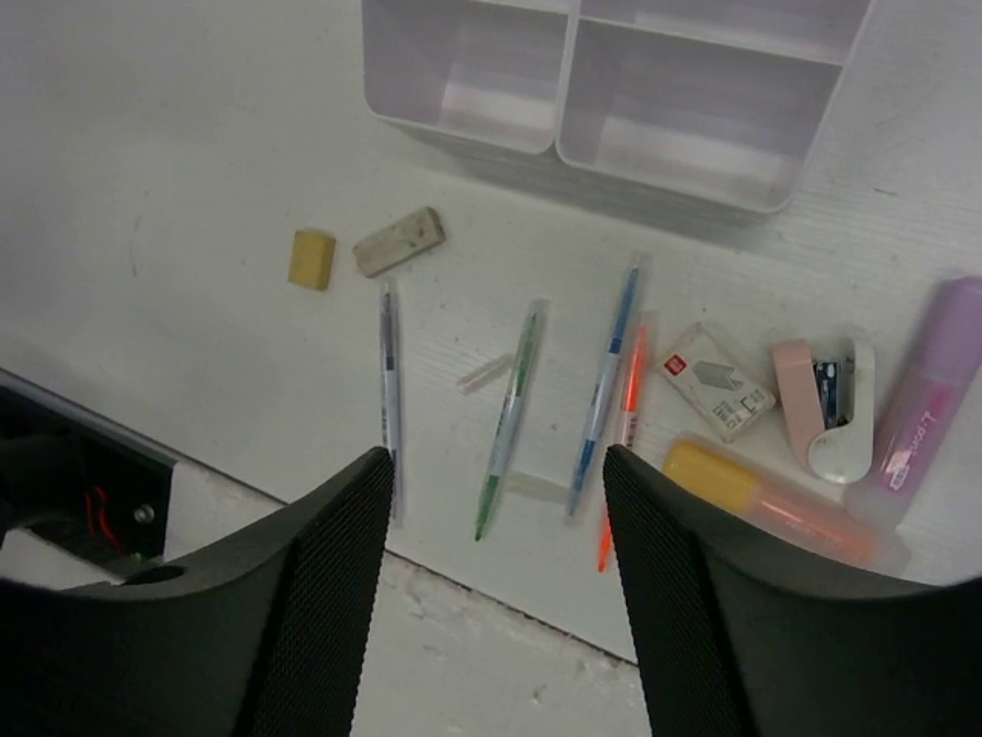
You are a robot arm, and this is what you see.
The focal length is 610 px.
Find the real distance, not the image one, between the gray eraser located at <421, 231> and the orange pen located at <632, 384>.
The gray eraser located at <421, 231> and the orange pen located at <632, 384> are 5.6 inches apart.
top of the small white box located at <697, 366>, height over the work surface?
The top of the small white box located at <697, 366> is 0.6 inches above the work surface.
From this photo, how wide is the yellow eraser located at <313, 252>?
The real width of the yellow eraser located at <313, 252> is roughly 1.0 inches.
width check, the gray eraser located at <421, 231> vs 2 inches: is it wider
No
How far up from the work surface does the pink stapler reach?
As it sits, the pink stapler is 1.0 inches tall.
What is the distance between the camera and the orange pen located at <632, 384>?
The orange pen located at <632, 384> appears at a camera distance of 12.3 inches.
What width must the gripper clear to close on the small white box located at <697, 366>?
Width-wise, the small white box located at <697, 366> comes in at 1.1 inches.
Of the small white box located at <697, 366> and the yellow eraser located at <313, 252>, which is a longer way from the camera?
Comparing the small white box located at <697, 366> with the yellow eraser located at <313, 252>, the object at greater depth is the yellow eraser.
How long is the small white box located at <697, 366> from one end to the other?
The overall length of the small white box located at <697, 366> works out to 2.0 inches.
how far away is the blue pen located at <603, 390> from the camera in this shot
The depth of the blue pen located at <603, 390> is 12.4 inches.
